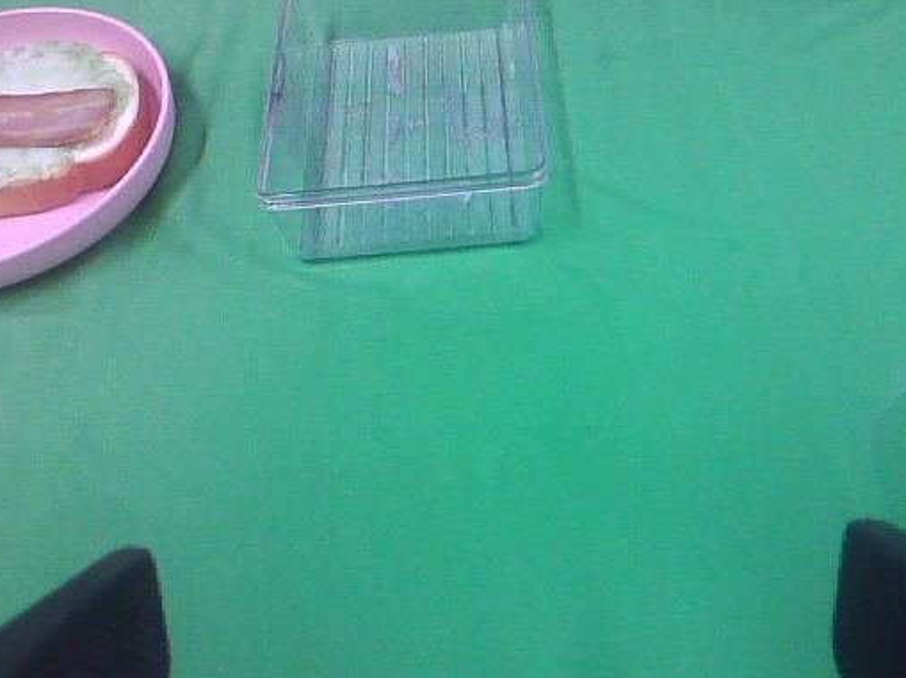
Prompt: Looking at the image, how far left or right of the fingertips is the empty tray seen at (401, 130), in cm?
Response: 3.8 cm left

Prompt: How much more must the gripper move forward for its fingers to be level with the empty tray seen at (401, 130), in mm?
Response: 394 mm

